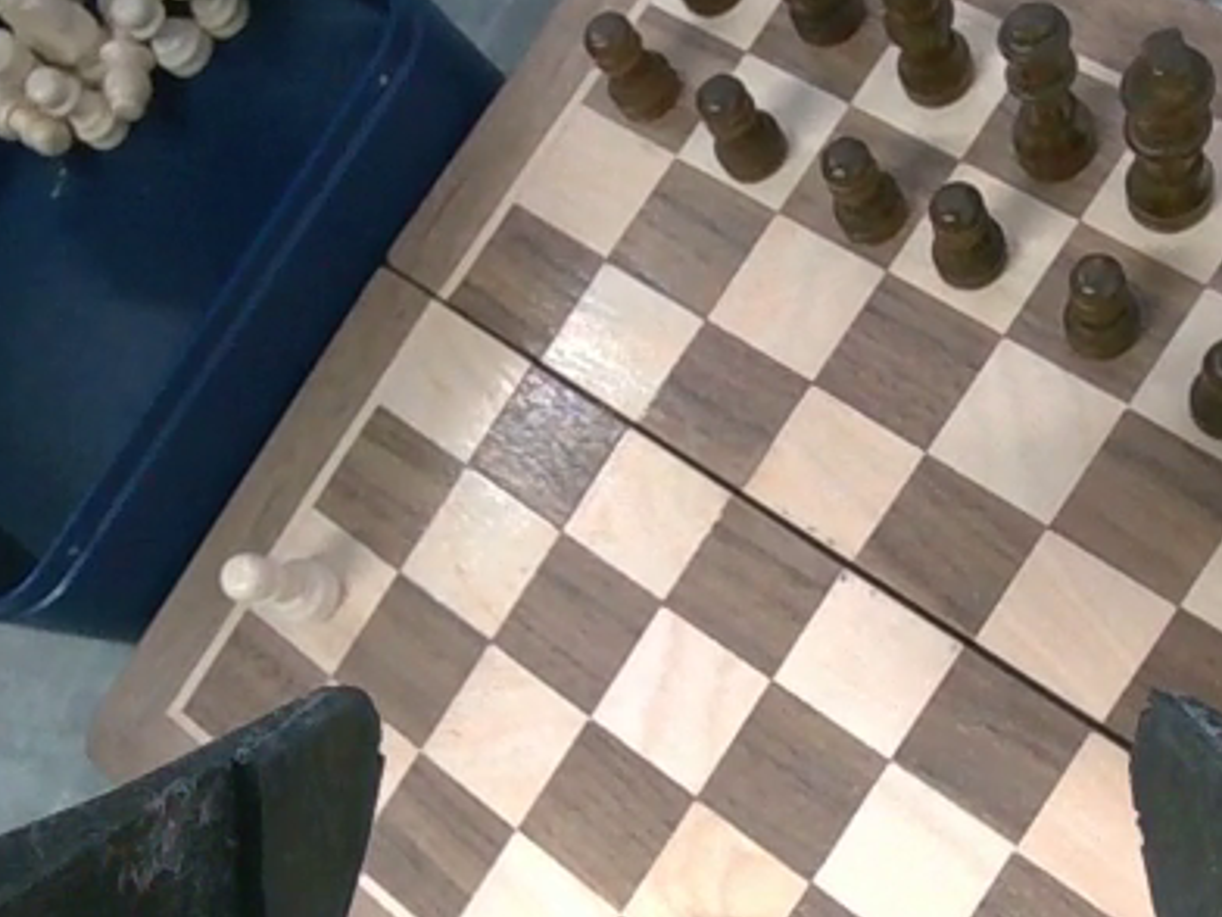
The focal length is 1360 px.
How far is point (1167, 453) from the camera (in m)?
0.27
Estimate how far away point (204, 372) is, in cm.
31.1
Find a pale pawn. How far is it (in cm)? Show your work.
Location: (288, 584)
Opposite edges: (218, 581), (345, 594)
Span in pixels = √((345 − 218)² + (594 − 581)²) = 128 px
Real span ≈ 3.0 cm
Depth = focal length × real span ÷ span in pixels = 1360 × 3.0 ÷ 128 = 31.9 cm
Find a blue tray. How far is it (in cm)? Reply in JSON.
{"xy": [4, 325], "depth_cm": 39.9}
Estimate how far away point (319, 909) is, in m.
0.13
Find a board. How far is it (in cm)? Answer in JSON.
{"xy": [784, 544], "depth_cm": 29.2}
